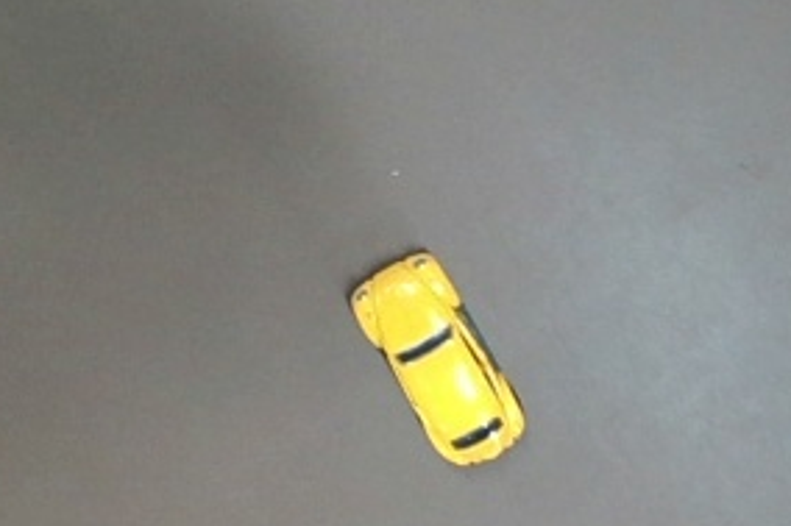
### Grasp planning: width of the yellow beetle car? Give it in m. Reply in plain English.
Somewhere near 0.041 m.

### What's the span of the yellow beetle car along its longest direction? Give it in m. Reply in plain English.
Around 0.103 m long.

